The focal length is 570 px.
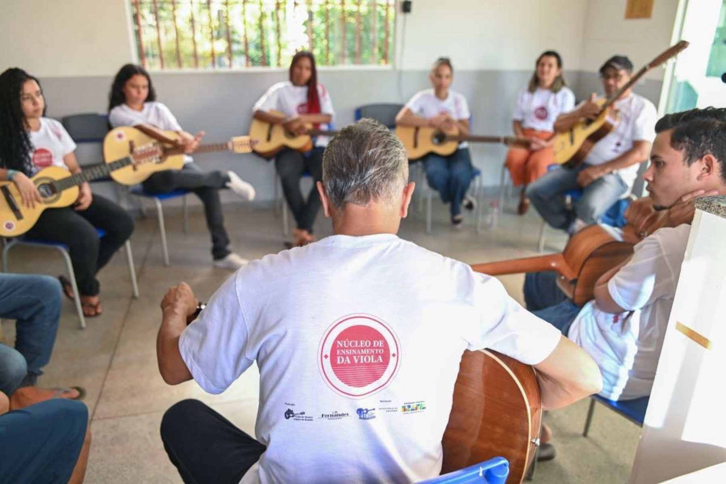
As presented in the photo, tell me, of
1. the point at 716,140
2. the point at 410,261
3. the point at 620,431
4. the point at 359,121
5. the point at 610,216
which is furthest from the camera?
the point at 610,216

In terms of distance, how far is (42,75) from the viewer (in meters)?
3.93

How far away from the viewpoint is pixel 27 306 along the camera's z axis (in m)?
2.09

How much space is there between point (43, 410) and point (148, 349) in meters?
1.35

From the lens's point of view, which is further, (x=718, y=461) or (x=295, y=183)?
(x=295, y=183)

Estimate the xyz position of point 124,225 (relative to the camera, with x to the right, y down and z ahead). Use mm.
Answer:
(-1240, -86, 2979)

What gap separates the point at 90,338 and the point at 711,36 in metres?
3.94

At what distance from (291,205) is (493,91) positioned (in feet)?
6.87

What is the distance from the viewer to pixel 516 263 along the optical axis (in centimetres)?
181

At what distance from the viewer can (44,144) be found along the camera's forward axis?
2814 mm

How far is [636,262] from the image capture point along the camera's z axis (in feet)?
4.70

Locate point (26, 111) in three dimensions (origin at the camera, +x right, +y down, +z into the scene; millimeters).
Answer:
(-1588, -614, 2695)

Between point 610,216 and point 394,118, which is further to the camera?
point 394,118

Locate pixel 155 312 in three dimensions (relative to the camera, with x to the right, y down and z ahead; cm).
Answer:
(-106, 36, 294)

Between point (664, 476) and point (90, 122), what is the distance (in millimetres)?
3987

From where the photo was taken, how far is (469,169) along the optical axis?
13.3 feet

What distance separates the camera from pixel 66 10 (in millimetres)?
3857

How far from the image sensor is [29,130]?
2.76 metres

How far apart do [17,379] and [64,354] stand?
30.1 inches

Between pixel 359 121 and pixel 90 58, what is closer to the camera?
pixel 359 121

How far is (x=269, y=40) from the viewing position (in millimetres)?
4332

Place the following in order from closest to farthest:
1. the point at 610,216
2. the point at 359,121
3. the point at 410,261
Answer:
the point at 410,261, the point at 359,121, the point at 610,216

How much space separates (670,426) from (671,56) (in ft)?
6.86
